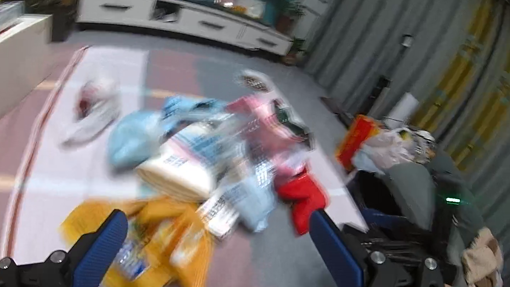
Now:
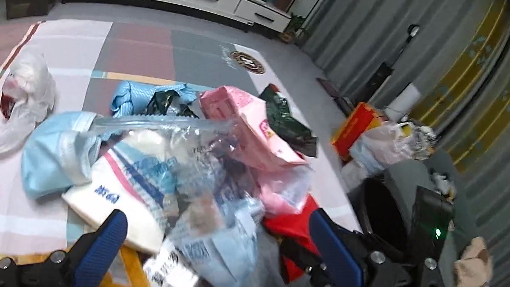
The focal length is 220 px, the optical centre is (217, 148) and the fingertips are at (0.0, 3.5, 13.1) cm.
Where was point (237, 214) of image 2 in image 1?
[259, 172]
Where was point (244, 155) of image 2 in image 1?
[260, 136]
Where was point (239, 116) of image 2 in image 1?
[255, 113]
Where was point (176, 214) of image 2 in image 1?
[222, 171]
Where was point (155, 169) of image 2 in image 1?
[207, 143]
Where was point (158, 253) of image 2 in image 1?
[210, 197]
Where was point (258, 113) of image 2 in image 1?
[267, 110]
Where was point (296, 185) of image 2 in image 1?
[295, 156]
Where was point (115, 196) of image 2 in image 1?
[181, 162]
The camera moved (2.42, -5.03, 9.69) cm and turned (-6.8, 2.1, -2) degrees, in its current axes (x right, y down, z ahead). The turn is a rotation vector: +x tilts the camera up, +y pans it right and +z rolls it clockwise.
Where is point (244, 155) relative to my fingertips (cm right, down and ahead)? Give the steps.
Match in image 1: (260, 136)
Lens distortion: small
Without the rotation = (260, 136) rotated by (6.8, -2.1, 2) degrees = (253, 111)
Disparity in y = 111 − 155 = -44 px
Pixels from centre = 111 − 148 = -37 px
Depth = (focal length × move down − pixels from centre × move ahead) ÷ disparity = (220 × (-5.03) − (-37) × 9.69) ÷ (-44) = (-1106.6 − (-358.53)) ÷ (-44) = -748.07 ÷ (-44) = 17.0 cm
Right of the camera = (x − centre x) × depth ÷ focal length = (244 − 217) × 17.0 ÷ 220 = 2.1 cm
Down from the camera = (y − centre y) × depth ÷ focal length = (155 − 148) × 17.0 ÷ 220 = 0.5 cm
From the fingertips = (right, down, depth) − fingertips = (2.1, 0.5, 17.0) − (0.0, 3.5, 13.1) = (2.1, -3.0, 3.9) cm
Would closing now pinch that exact spot? no
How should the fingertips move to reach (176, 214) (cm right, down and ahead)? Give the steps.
Match in image 1: (222, 171)
Lens distortion: small
Without the rotation = (222, 171) rotated by (6.8, -2.1, 2) degrees = (214, 145)
Disparity in y = 145 − 214 = -69 px
Pixels from centre = 145 − 148 = -3 px
Depth = (focal length × move down − pixels from centre × move ahead) ÷ disparity = (220 × (-5.03) − (-3) × 9.69) ÷ (-69) = (-1106.6 − (-29.07)) ÷ (-69) = -1077.53 ÷ (-69) = 15.6 cm
Right of the camera ≈ -3.0 cm
Down from the camera ≈ 4.9 cm
From the fingertips = (right, down, depth) − fingertips = (-3.0, 4.9, 15.6) − (0.0, 3.5, 13.1) = (-3.0, 1.4, 2.5) cm
Would closing now pinch that exact spot? no
